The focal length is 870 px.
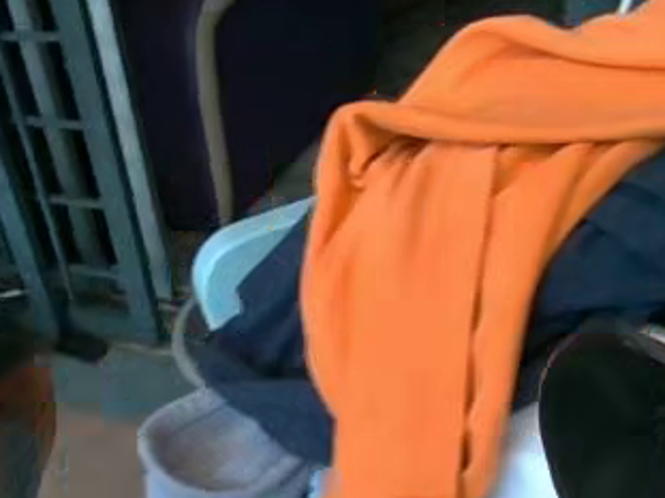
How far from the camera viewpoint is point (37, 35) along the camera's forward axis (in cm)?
124.3

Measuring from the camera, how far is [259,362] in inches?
14.62

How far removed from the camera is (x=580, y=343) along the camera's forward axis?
0.102 meters

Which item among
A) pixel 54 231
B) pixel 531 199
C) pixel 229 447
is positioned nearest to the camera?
pixel 531 199

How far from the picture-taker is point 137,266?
1362 mm

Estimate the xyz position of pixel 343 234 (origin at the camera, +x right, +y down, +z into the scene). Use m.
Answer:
(0.003, -0.005, 0.314)

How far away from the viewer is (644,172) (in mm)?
286

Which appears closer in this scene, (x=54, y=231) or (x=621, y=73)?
(x=621, y=73)

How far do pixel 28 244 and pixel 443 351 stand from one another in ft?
4.034

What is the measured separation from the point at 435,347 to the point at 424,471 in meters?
0.038

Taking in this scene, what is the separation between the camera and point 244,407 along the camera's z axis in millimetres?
343

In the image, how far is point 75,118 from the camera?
1319mm

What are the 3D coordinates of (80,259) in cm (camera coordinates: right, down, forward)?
(-42.6, 1.8, 144.4)

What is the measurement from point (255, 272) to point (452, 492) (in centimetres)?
20.0

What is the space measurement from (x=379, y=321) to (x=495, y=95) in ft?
0.348

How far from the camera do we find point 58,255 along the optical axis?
141.9 centimetres
